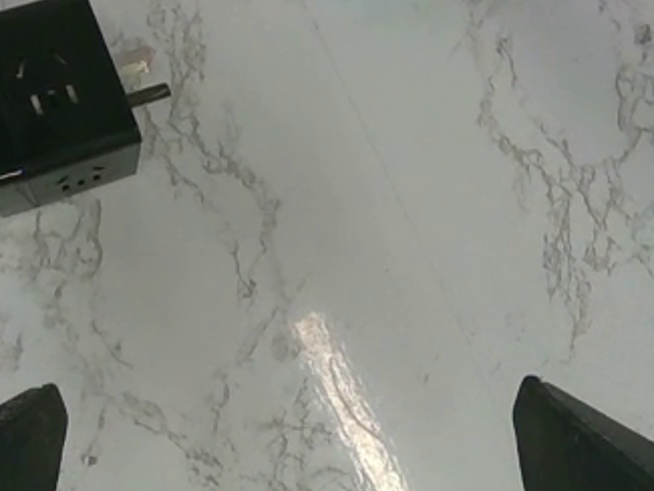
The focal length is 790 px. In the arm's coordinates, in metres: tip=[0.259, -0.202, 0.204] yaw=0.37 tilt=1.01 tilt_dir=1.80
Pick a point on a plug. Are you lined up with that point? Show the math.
Plug: at (39, 101)
Spot straight below the gripper: (192, 402)
Gap right in the picture: about -0.059 m
Gap up in the picture: about 0.104 m
Picture right, in the arm's axes = (cos(yaw), sin(yaw)) = (cos(0.37), sin(0.37)) = (0.932, 0.362)
Picture up, in the arm's axes = (-sin(yaw), cos(yaw)) = (-0.362, 0.932)
Move = gap right * picture right + gap up * picture up = -0.059 * (0.932, 0.362) + 0.104 * (-0.362, 0.932) = (-0.093, 0.076) m
New position = tip + move = (0.259, -0.202) + (-0.093, 0.076) = (0.166, -0.126) m
Distance to move = sqrt((-0.093)^2 + 0.076^2) = 0.120 m
Lined up (within 0.02 m)? 0.120 >= 0.02, so no
